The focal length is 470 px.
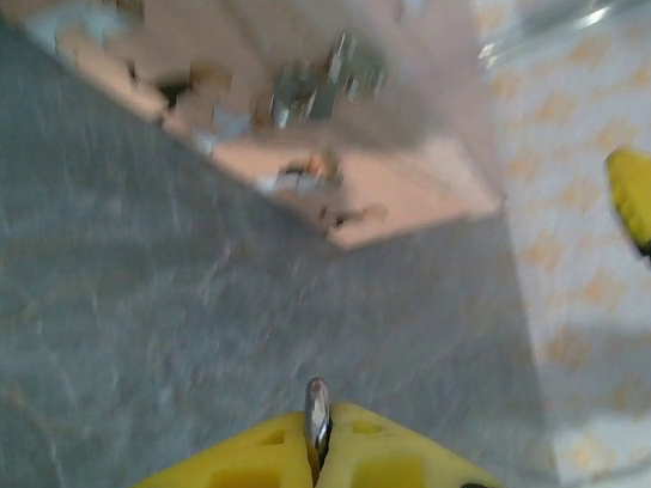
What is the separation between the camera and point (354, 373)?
239mm

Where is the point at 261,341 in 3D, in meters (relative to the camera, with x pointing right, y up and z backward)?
(-0.026, -0.039, -0.187)

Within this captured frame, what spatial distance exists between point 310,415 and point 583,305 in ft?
2.227

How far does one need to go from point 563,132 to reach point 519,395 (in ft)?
1.369

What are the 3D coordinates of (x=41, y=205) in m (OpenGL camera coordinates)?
(-0.078, 0.011, -0.127)

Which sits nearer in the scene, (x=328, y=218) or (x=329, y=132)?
(x=329, y=132)

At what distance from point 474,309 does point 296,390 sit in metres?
0.287

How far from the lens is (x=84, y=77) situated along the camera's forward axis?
14.8 centimetres

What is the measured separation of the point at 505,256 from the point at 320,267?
44.9cm

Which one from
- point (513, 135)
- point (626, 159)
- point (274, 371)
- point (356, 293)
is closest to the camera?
point (274, 371)

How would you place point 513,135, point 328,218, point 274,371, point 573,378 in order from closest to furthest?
1. point 274,371
2. point 328,218
3. point 573,378
4. point 513,135

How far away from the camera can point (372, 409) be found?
24.5 centimetres

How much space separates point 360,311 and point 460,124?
120mm

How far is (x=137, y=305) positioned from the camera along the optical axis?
5.67 inches

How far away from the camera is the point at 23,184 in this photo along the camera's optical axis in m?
0.124

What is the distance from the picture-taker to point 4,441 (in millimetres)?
106

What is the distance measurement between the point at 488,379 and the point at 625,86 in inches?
20.01

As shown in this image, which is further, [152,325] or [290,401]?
[290,401]

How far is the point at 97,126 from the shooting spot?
14.8 cm

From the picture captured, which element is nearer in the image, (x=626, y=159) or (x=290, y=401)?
(x=290, y=401)

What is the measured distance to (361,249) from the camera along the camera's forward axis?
0.279m

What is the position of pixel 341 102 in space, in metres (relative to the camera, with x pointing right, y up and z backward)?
(0.005, 0.045, -0.152)

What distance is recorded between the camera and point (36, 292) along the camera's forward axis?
0.394 ft
